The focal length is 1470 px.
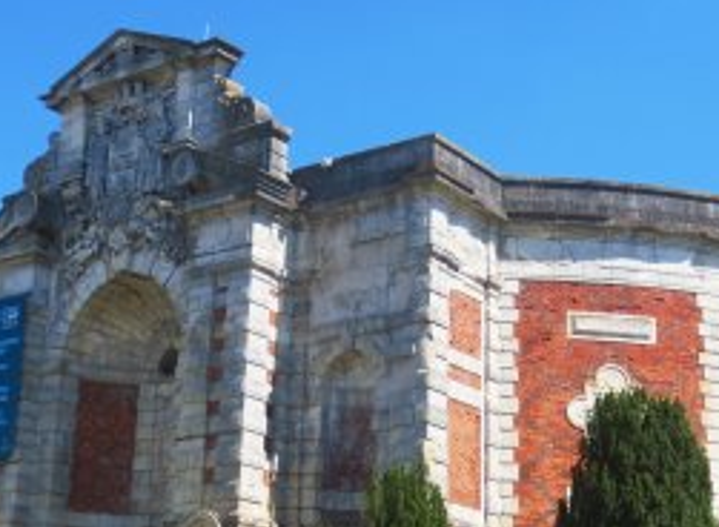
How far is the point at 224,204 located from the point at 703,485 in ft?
37.8

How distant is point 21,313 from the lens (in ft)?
99.1

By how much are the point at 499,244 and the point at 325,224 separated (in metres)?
3.35

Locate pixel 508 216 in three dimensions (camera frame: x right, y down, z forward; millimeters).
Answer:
(2812, -886, 27853)

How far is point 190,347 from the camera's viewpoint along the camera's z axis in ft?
87.9

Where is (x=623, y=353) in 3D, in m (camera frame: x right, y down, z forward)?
(4.91, 1.68, 27.34)

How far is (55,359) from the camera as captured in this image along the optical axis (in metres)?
29.8

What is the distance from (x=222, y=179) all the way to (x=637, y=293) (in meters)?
8.14

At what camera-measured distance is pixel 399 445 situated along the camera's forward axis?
2496cm

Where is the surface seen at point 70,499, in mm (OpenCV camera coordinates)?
(-5821, 4756, 29501)

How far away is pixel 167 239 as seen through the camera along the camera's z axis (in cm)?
2829

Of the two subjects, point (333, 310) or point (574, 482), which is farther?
point (333, 310)

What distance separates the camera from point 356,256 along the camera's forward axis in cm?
2669

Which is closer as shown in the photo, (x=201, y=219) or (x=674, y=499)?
(x=674, y=499)

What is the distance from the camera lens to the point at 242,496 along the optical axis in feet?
81.8

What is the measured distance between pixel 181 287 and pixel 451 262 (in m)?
5.21

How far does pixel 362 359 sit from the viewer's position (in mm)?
26150

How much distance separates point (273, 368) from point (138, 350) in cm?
521

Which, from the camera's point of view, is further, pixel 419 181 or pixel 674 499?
pixel 419 181

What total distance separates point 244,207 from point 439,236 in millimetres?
3657

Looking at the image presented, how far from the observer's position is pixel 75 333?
2996 centimetres
